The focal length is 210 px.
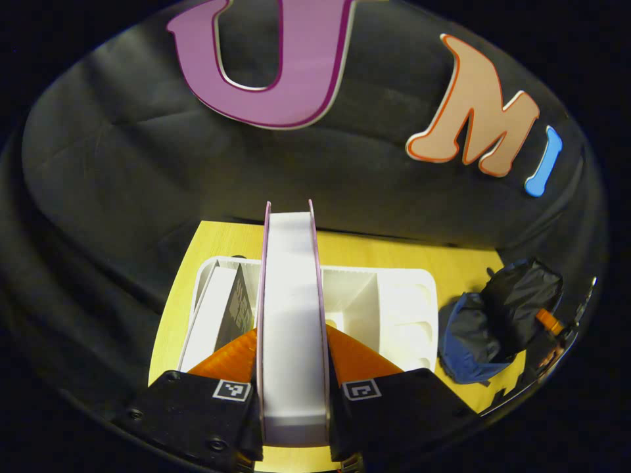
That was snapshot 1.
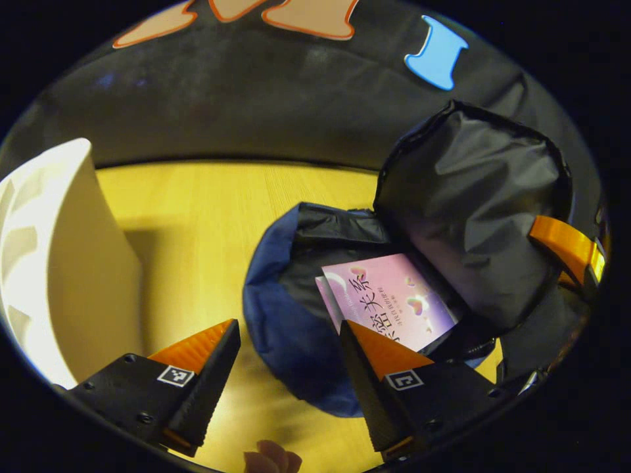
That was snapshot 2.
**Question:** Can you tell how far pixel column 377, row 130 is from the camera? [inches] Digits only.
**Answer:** 14.7

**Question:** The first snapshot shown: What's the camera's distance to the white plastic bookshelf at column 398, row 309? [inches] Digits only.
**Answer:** 11.2

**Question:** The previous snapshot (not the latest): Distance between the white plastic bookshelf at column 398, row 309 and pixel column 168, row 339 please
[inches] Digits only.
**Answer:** 18.6

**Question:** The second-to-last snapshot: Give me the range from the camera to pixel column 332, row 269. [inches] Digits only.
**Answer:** 11.9

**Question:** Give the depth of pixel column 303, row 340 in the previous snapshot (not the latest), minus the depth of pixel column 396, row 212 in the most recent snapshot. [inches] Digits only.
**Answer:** -6.2

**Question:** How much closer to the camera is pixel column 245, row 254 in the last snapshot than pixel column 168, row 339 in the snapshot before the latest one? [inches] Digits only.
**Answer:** 2.0

